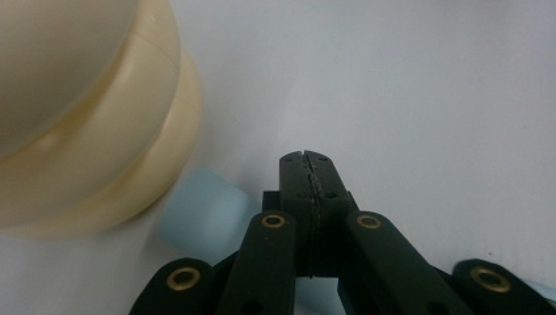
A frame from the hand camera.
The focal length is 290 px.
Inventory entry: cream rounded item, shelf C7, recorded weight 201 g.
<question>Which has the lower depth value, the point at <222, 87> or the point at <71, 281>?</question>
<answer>The point at <71, 281></answer>
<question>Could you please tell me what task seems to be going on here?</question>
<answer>Reaching toward a pale blue object</answer>
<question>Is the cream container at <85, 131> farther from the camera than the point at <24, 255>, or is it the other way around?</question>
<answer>The point at <24, 255></answer>
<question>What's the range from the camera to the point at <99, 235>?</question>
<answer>12.0 centimeters</answer>
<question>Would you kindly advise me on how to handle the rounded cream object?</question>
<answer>Hold it gently and evenly, as its smooth, curved sides could slip from the grip.</answer>
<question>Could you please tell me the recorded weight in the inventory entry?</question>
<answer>The recorded weight is 201 g.</answer>
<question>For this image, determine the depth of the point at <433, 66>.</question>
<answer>15.3 centimeters</answer>
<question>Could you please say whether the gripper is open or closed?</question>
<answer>It looks closed</answer>
